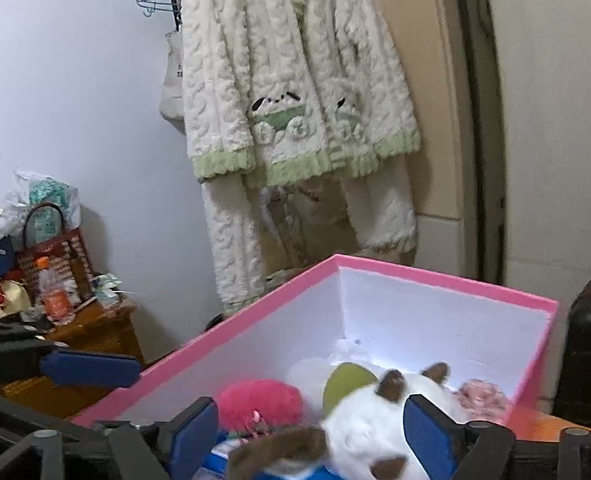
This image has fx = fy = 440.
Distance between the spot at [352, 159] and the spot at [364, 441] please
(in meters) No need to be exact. About 0.87 m.
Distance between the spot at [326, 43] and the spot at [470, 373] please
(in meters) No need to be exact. About 0.83 m.
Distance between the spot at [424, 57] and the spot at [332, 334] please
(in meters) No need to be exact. About 0.89 m.
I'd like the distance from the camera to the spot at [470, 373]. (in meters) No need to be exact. It's roughly 0.34 m from the lens.
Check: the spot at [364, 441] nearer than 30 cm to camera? yep
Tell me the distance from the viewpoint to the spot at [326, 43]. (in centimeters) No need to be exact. About 95 cm.
